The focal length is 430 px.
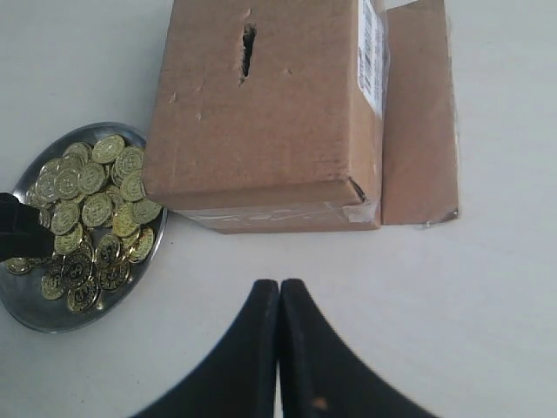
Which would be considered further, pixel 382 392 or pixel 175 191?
pixel 175 191

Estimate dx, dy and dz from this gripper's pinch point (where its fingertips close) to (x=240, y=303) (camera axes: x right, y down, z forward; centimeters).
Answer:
(-2.8, 5.6, 21.7)

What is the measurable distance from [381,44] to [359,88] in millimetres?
78

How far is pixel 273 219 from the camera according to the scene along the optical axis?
0.304 m

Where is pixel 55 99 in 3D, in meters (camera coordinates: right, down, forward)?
(-0.263, -0.110, 0.514)

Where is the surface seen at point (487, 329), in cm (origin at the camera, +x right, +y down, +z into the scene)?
(13.1, 8.6, 27.0)

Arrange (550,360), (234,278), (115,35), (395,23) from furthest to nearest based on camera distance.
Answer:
(115,35)
(395,23)
(234,278)
(550,360)

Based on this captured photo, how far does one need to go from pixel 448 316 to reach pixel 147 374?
23.4cm

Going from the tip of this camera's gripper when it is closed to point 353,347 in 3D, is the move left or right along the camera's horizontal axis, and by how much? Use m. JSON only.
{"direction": "right", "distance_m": 0.053}

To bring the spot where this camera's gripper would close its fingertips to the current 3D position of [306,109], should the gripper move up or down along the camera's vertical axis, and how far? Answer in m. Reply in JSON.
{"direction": "up", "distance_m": 0.079}

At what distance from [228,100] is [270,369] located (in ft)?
0.701

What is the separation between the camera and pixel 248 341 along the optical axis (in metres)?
0.083

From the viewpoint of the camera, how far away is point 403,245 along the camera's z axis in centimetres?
30.7

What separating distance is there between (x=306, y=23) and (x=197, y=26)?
0.083 meters

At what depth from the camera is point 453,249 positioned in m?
0.294

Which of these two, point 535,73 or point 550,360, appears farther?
point 535,73

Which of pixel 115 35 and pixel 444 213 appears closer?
pixel 444 213

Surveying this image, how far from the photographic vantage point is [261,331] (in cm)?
8.7

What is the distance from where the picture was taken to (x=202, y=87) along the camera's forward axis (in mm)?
280

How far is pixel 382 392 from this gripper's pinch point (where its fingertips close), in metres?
0.056

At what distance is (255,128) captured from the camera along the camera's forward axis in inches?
9.98

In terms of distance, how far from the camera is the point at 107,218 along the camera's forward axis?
40.4 cm

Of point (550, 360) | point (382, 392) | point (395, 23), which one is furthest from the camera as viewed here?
point (395, 23)

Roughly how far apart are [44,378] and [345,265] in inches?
11.23

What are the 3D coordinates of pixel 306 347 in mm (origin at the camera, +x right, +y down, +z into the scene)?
(6, 29, 82)

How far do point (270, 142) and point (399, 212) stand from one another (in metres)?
0.123

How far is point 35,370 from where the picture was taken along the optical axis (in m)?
0.387
